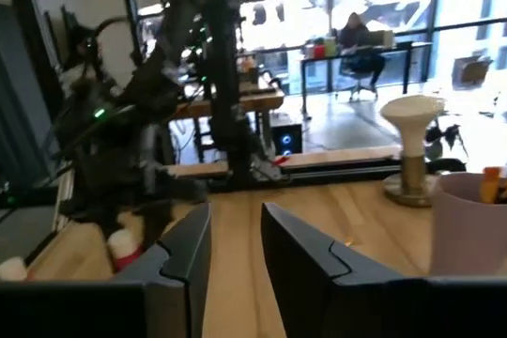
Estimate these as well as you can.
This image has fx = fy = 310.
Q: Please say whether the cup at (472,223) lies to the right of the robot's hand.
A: yes
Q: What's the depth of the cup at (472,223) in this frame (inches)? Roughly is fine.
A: 12 in
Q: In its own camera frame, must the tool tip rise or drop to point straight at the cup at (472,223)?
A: down
